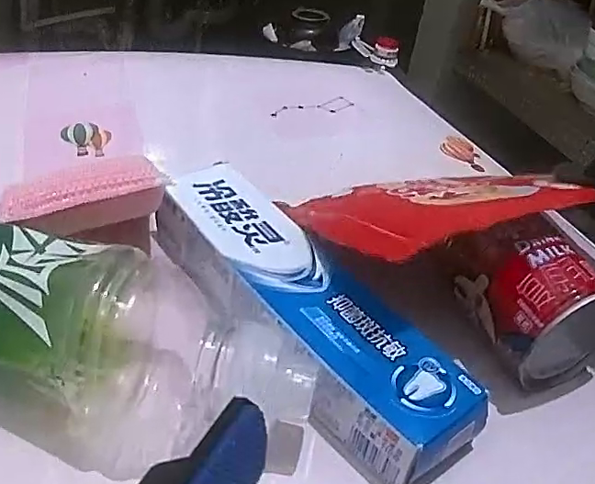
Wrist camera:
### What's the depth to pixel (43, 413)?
Roughly 0.219 m.

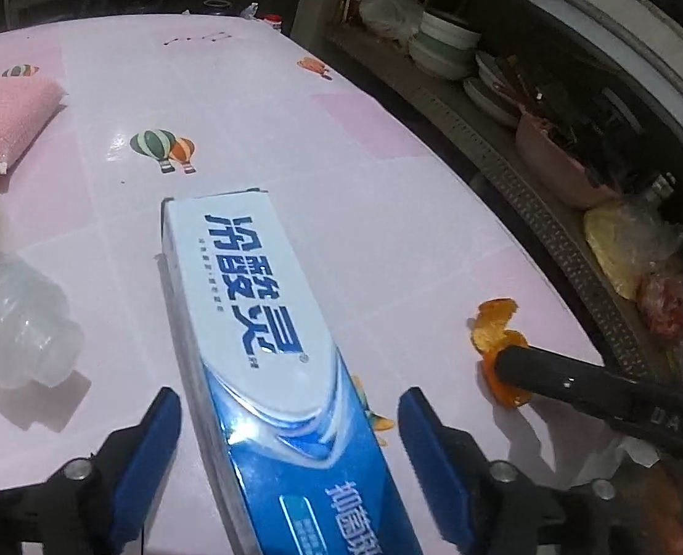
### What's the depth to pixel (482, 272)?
Roughly 0.242 m.

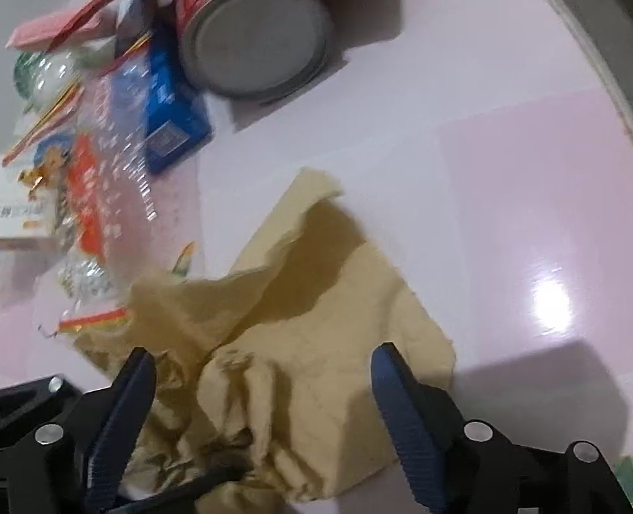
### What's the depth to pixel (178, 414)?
Roughly 0.116 m.

